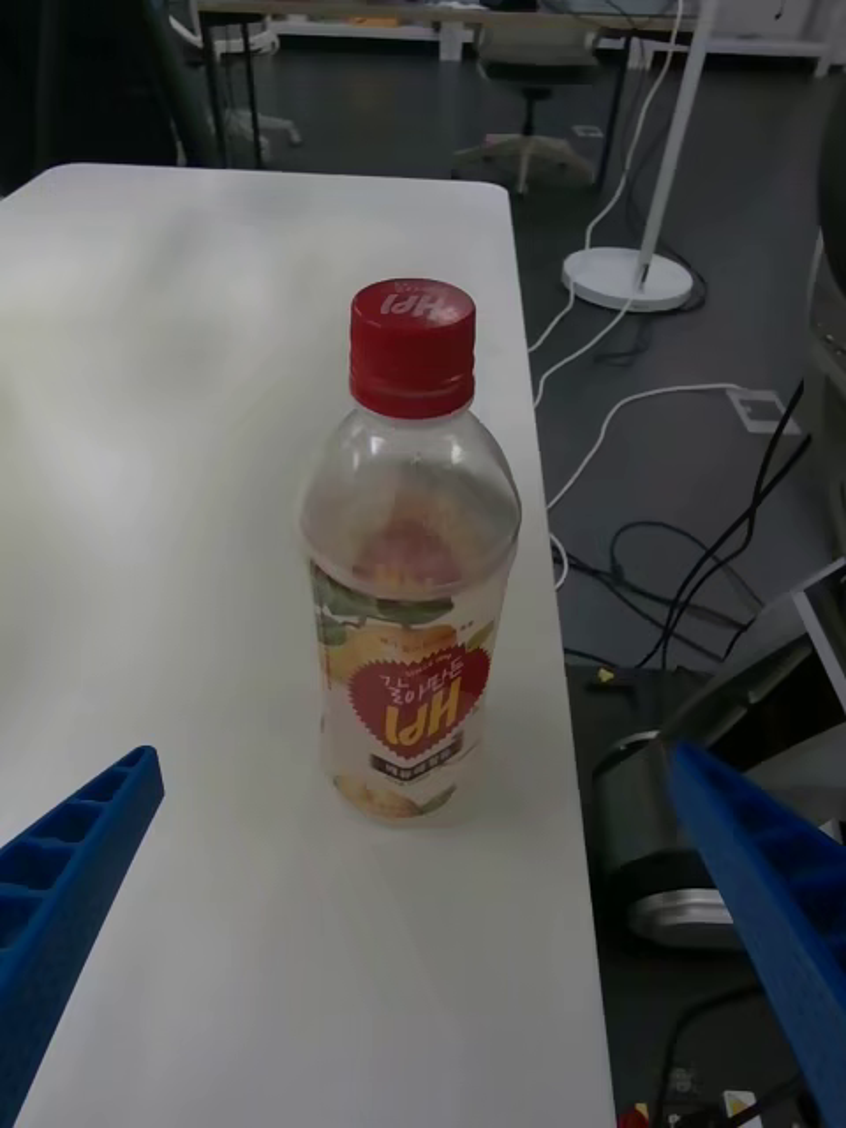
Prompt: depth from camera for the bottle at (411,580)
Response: 18.7 centimeters

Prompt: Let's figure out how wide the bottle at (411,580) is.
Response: 6.1 centimeters

